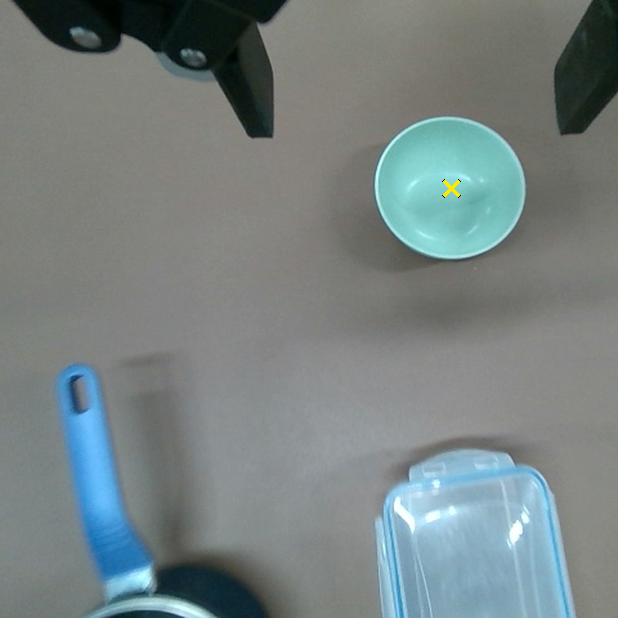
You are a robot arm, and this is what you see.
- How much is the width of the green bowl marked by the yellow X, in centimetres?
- approx. 13.5 cm
